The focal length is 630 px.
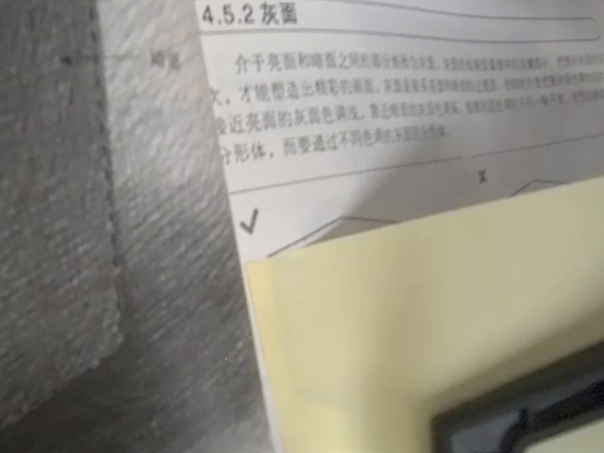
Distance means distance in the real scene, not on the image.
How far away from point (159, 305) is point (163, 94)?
0.122 ft

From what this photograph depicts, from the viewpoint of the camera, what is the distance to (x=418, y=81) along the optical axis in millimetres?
170

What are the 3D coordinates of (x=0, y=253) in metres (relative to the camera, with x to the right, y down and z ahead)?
(-0.049, 0.004, 0.094)

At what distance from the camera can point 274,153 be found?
0.442ft

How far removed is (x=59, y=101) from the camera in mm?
102

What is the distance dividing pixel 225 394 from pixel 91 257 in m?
0.036

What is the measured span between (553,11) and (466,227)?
107mm

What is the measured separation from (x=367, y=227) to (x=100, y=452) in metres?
0.078

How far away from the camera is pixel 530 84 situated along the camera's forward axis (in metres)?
0.206

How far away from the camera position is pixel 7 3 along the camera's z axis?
3.84 inches

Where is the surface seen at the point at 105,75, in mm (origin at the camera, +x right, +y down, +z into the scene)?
(-35, -25, 109)

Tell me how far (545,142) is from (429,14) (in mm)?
59

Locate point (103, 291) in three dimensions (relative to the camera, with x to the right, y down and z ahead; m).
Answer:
(-0.035, 0.011, 0.105)

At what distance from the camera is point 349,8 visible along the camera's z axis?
0.508 feet

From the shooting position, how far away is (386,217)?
155 mm

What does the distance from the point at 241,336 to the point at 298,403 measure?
21 mm

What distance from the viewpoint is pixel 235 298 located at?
0.122 metres

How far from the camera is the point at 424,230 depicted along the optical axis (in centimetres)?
14.1
